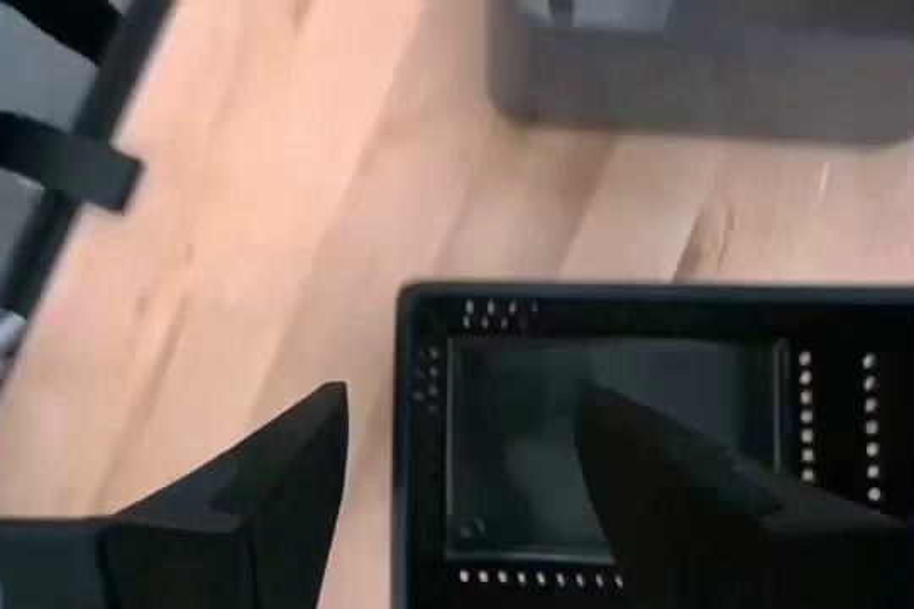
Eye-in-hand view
**Question:** Approach-axis distance from fingertips to the black basket at column 804, row 371, please. Give it in mm. Format: JSON
**Answer:** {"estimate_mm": 88}

**Question:** am i left of the black basket at column 804, row 371
Format: JSON
**Answer:** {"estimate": true}

